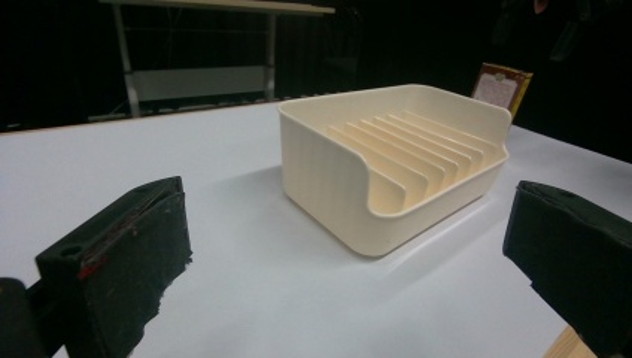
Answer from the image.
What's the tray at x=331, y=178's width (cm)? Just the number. 22.2
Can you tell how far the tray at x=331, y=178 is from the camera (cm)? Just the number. 25.0
